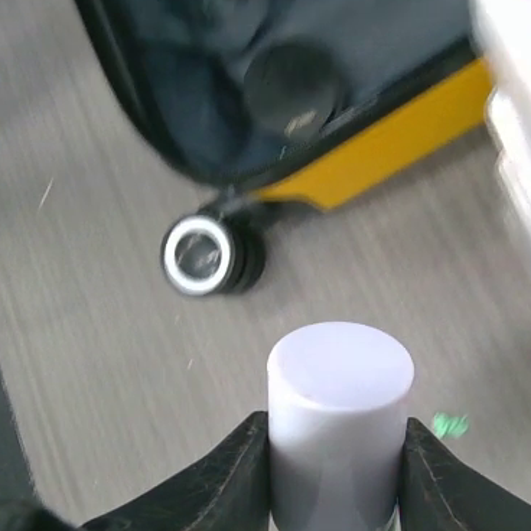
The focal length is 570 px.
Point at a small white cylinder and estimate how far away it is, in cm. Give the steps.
Position in the image: (339, 375)
Edges: (270, 440), (403, 440)
Span in pixels = 403 - 270 = 133 px
True span: about 2.7 cm
Depth = focal length * true span / span in pixels = 570 * 2.7 / 133 = 11.6 cm
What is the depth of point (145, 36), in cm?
30.5
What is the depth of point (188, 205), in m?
0.408
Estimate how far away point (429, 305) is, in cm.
35.2
